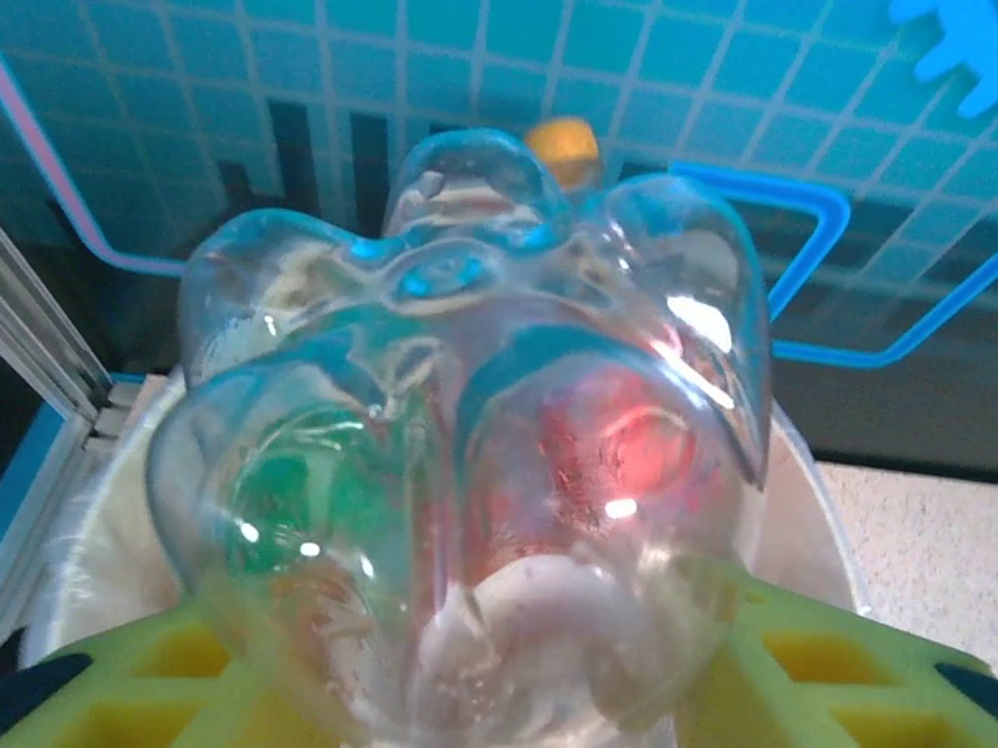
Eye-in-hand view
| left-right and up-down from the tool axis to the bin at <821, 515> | Right: 12cm, down: 8cm. |
